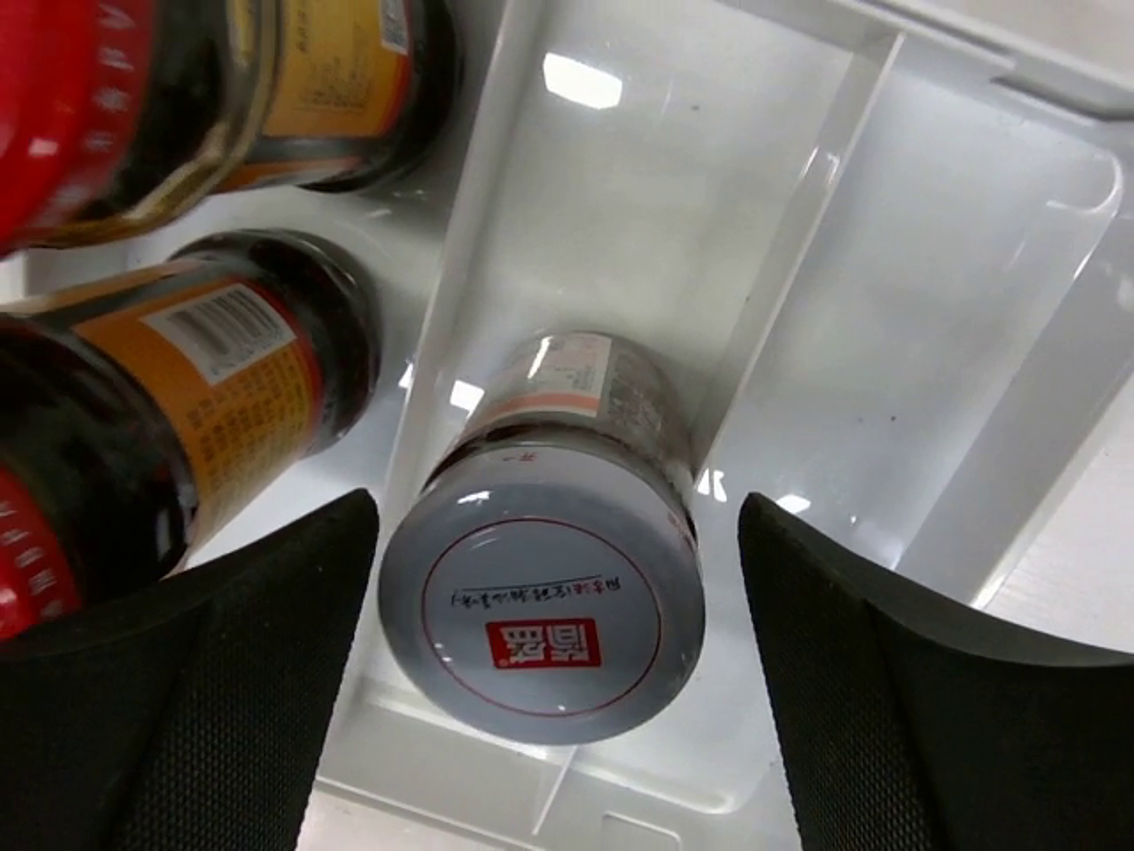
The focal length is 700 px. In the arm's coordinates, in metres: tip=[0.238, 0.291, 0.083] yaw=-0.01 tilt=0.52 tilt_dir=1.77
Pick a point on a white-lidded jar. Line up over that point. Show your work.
White-lidded jar: at (541, 594)
Where the gripper would land: (555, 509)
Offset right in the image ~ 0.002 m
Offset up in the image ~ -0.002 m
Image right, in the arm's axes = (cos(yaw), sin(yaw)) = (cos(-0.01), sin(-0.01)) = (1.000, -0.010)
Image up, in the arm's axes = (-sin(yaw), cos(yaw)) = (0.010, 1.000)
Move = offset right * image right + offset up * image up = 0.002 * (1.000, -0.010) + (-0.002) * (0.010, 1.000) = (0.002, -0.002) m
Goal = tip + move = (0.238, 0.291) + (0.002, -0.002) = (0.240, 0.289) m
Length of the move = sqrt(0.002**2 + (-0.002)**2) = 0.003 m
Lined up already (within 0.02 m)? 0.003 < 0.02, so yes
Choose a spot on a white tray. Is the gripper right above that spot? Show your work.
White tray: at (863, 243)
Where the gripper would land: (555, 509)
Offset right in the image ~ 0.073 m
Offset up in the image ~ 0.049 m
Image right, in the arm's axes = (cos(yaw), sin(yaw)) = (cos(-0.01), sin(-0.01)) = (1.000, -0.010)
Image up, in the arm's axes = (-sin(yaw), cos(yaw)) = (0.010, 1.000)
Move = offset right * image right + offset up * image up = 0.073 * (1.000, -0.010) + 0.049 * (0.010, 1.000) = (0.073, 0.048) m
Goal = tip + move = (0.238, 0.291) + (0.073, 0.048) = (0.311, 0.339) m
Length of the move = sqrt(0.073**2 + 0.048**2) = 0.087 m
Lined up (within 0.02 m)? 0.087 >= 0.02, so no
